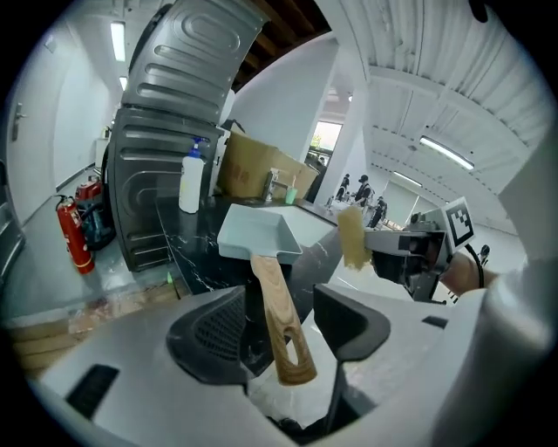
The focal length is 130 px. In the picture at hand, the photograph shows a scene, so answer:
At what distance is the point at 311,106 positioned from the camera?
3.410 feet

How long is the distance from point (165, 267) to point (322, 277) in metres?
0.954

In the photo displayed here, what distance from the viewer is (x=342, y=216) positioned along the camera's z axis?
0.179 metres

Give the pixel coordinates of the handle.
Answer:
[282,322]

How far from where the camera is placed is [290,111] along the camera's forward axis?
1159 mm

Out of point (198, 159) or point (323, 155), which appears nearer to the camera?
point (198, 159)

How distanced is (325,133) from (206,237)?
514.2cm

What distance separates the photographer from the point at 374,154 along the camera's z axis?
3844 millimetres

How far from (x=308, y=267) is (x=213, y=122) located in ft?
2.552

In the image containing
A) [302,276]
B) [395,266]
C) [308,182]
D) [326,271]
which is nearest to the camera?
[395,266]

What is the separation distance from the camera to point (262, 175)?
71.8 centimetres

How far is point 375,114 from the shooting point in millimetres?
2001

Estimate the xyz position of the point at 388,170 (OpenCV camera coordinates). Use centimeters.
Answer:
(456.3, -219.9, 444.3)

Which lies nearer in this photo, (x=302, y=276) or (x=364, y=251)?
(x=364, y=251)

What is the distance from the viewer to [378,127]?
2.379 metres

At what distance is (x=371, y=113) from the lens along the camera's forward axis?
6.581 feet

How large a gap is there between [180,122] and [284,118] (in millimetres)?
1157

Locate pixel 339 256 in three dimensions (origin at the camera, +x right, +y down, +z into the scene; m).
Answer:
(0.178, 0.101, 0.371)
